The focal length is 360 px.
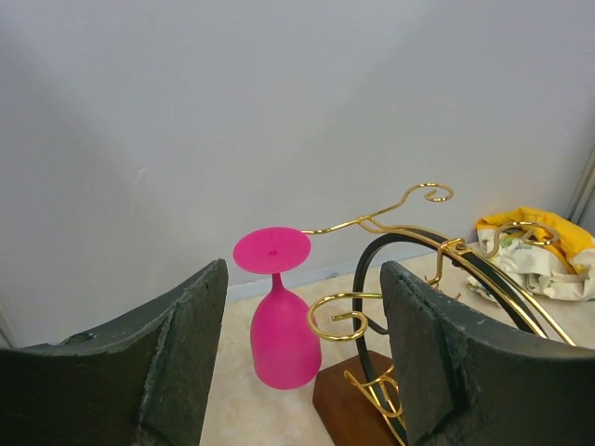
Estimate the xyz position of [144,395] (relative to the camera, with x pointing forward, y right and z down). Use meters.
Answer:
(0.074, -0.033, 0.035)

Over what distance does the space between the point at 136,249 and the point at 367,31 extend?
48.4 cm

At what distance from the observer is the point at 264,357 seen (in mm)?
388

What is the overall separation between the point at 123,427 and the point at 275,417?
44.7 cm

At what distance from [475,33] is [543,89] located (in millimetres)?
213

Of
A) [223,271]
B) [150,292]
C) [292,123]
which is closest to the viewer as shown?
[223,271]

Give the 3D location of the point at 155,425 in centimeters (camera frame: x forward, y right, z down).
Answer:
(8.0, -3.3, 4.5)

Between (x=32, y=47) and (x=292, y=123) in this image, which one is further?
(x=292, y=123)

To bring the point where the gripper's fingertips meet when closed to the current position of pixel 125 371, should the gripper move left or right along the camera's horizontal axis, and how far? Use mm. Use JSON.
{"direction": "left", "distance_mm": 34}

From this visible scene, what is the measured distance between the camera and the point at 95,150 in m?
0.481

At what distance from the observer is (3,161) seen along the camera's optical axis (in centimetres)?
45.1

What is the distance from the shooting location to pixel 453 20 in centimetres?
55.8

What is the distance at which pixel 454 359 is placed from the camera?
77 millimetres

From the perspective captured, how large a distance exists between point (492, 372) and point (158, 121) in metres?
0.512

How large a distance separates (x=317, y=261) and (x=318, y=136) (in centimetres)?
24.9

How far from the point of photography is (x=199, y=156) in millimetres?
534

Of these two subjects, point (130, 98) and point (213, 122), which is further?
point (213, 122)

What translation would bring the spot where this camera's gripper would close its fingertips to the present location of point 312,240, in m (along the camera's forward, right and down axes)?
(0.535, 0.019, 0.012)

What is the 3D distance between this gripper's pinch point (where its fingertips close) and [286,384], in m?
0.295

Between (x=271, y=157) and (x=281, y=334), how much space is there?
299 millimetres

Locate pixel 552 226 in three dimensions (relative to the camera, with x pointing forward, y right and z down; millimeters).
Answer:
(657, 458, 5)

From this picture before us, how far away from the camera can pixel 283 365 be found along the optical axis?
15.13 inches

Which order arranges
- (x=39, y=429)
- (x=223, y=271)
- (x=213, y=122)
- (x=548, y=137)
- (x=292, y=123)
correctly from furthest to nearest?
(x=548, y=137) > (x=292, y=123) > (x=213, y=122) > (x=223, y=271) > (x=39, y=429)

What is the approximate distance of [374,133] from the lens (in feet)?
2.010

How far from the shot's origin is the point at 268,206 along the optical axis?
24.35 inches

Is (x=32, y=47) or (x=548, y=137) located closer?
(x=32, y=47)

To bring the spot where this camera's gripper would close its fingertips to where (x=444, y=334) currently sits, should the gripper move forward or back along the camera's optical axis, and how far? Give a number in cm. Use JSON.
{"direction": "back", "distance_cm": 6.7}
